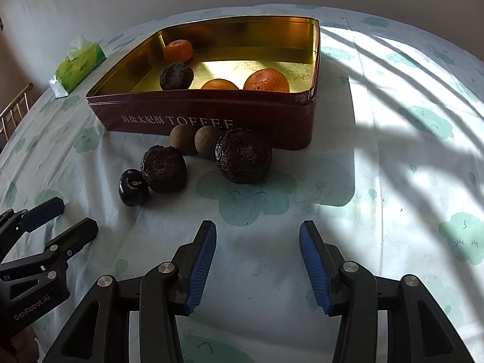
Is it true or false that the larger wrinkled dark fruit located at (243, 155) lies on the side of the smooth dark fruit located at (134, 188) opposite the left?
true
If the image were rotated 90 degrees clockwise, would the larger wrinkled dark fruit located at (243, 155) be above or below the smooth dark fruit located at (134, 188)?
below
